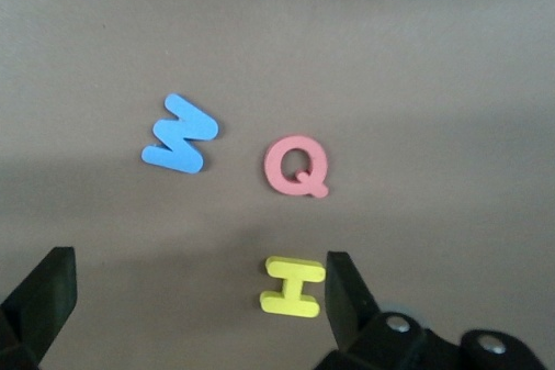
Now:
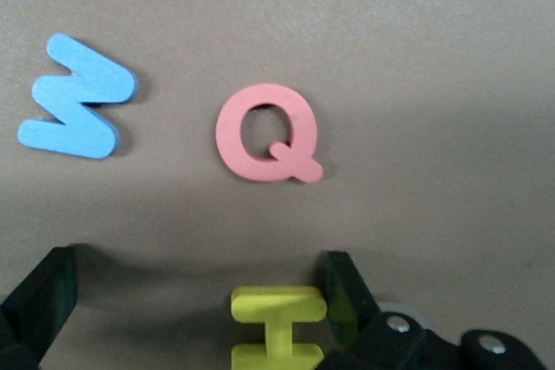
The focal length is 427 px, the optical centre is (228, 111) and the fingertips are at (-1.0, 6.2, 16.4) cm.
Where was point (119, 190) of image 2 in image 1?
[201, 193]
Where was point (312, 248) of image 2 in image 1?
[318, 237]
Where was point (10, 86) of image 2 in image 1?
[138, 123]
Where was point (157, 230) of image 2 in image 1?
[223, 218]
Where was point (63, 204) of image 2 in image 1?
[164, 199]
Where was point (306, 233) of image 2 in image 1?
[315, 227]
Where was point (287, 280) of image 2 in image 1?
[301, 255]
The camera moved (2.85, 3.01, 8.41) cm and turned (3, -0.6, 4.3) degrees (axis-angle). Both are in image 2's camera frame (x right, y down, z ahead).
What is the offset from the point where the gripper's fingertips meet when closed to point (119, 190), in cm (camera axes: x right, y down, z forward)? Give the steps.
Match in image 1: (201, 193)
Lens distortion: small
With the camera's turn undone = (201, 193) rotated by (-3, 0.6, -4.3) degrees = (212, 218)
Parallax in x = 212 - 119 = 93 px
Pixels from centre = 212 - 228 = -16 px
Depth = (focal length · move right - pixels from centre · move ahead) / parallax = (427 · 2.85 - (-16) · 8.41) / 93 = (1216.95 - (-134.56)) / 93 = 1351.51 / 93 = 14.5 cm
Right of the camera = (x - centre x) · depth / focal length = (119 - 228) · 14.5 / 427 = -3.7 cm
Down from the camera = (y - centre y) · depth / focal length = (190 - 111) · 14.5 / 427 = 2.7 cm
Offset = (right, down, depth) - fingertips = (-3.7, 2.7, 14.5) - (-1.0, 6.2, 16.4) = (-2.7, -3.5, -1.9) cm
Is that point where the fingertips would close? no
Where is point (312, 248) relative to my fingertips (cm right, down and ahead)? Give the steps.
Match in image 1: (318, 237)
Lens distortion: small, but the parallax is too slight for a reliable depth
Depth by eye ≈ 14.4 cm
Right of the camera = (x - centre x) · depth / focal length = (312 - 228) · 14.4 / 427 = 2.8 cm
Down from the camera = (y - centre y) · depth / focal length = (248 - 111) · 14.4 / 427 = 4.6 cm
Offset = (right, down, depth) - fingertips = (2.8, 4.6, 14.4) - (-1.0, 6.2, 16.4) = (3.8, -1.6, -2.0) cm
Is that point where the fingertips would close? maybe
